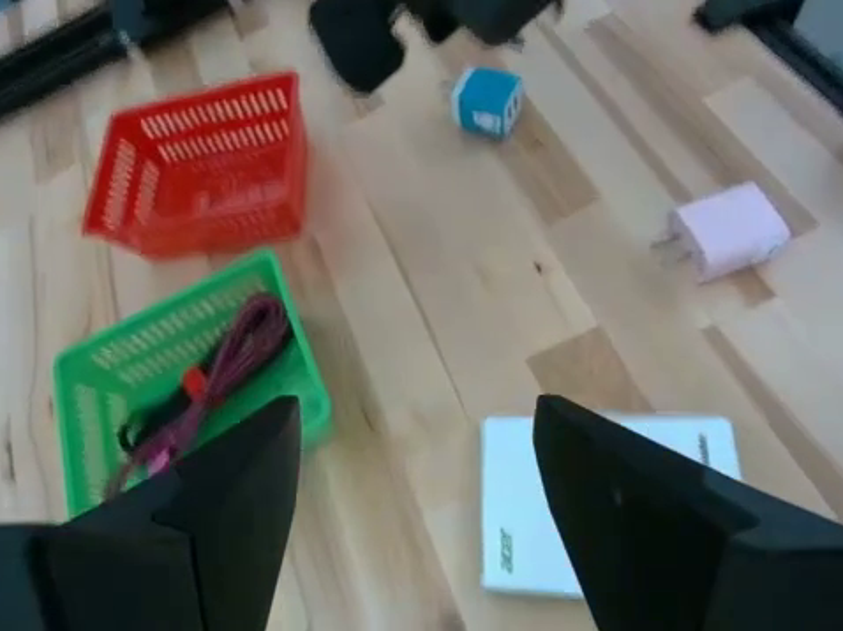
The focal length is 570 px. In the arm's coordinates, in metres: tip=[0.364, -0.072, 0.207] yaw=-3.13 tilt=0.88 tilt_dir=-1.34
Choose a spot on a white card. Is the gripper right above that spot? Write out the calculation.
White card: at (522, 508)
Spot straight below the gripper: (501, 552)
Gap right in the picture ≈ 0.012 m
Gap up in the picture ≈ 0.020 m
Picture right, in the arm's axes = (cos(yaw), sin(yaw)) = (cos(-3.13), sin(-3.13)) = (-1.000, -0.012)
Picture up, in the arm's axes = (-sin(yaw), cos(yaw)) = (0.012, -1.000)
Move = gap right × picture right + gap up × picture up = 0.012 × (-1.000, -0.012) + 0.020 × (0.012, -1.000) = (-0.012, -0.020) m
Target = tip + move = (0.364, -0.072) + (-0.012, -0.020) = (0.352, -0.092) m
Distance to move = √((-0.012)² + (-0.020)²) = 0.023 m
Lined up (within 0.02 m)? 0.023 ≥ 0.02, so no
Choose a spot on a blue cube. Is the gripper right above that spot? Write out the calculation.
Blue cube: at (485, 99)
Spot straight below the gripper: (501, 552)
Gap right in the picture ≈ 0.022 m, ignoring height (the point only appears left of the landing spot because of the viewpoint)
Gap up in the picture ≈ 0.274 m
Picture right, in the arm's axes = (cos(yaw), sin(yaw)) = (cos(-3.13), sin(-3.13)) = (-1.000, -0.012)
Picture up, in the arm's axes = (-sin(yaw), cos(yaw)) = (0.012, -1.000)
Move = gap right × picture right + gap up × picture up = 0.022 × (-1.000, -0.012) + 0.274 × (0.012, -1.000) = (-0.019, -0.274) m
Target = tip + move = (0.364, -0.072) + (-0.019, -0.274) = (0.345, -0.346) m
Distance to move = √((-0.019)² + (-0.274)²) = 0.275 m
Lined up (within 0.02 m)? 0.275 ≥ 0.02, so no
